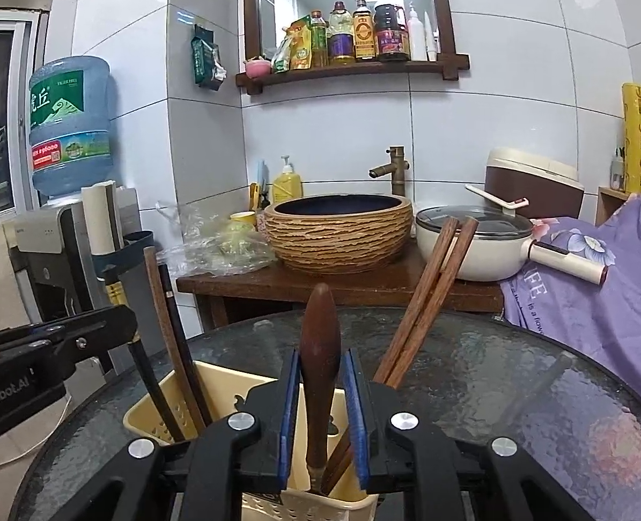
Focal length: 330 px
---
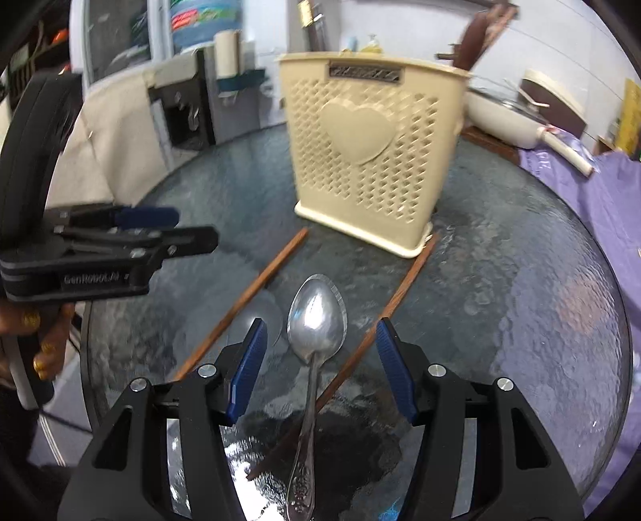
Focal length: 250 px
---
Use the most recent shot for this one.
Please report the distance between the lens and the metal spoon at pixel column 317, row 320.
approx. 5.7 in
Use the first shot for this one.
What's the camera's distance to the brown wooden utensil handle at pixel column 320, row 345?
approx. 4.5 in
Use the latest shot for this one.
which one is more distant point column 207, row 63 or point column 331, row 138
point column 207, row 63
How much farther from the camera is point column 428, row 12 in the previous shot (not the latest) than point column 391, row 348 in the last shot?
28.8 in
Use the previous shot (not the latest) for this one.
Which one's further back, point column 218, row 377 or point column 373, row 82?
point column 373, row 82
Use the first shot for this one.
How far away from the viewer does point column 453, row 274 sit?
approx. 5.9 in
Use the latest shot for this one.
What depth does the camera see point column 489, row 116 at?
approx. 18.6 in
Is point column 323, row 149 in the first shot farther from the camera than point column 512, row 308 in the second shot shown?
yes
